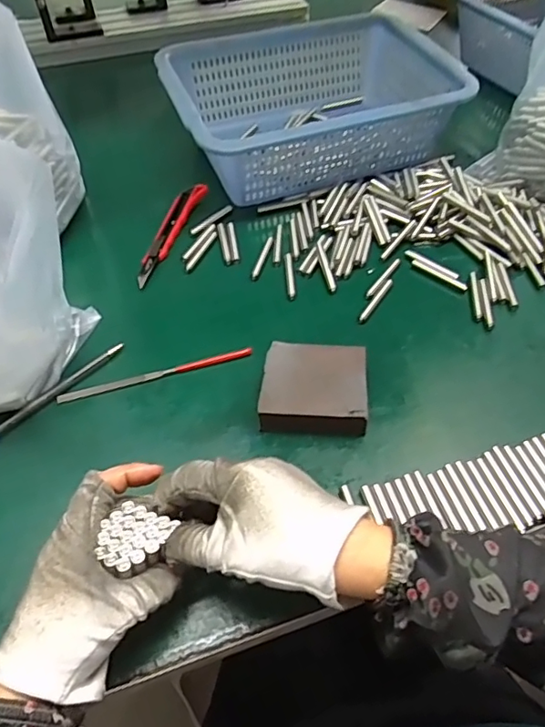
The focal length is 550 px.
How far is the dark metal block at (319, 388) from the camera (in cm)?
42.6
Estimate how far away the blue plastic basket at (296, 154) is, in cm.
63.2
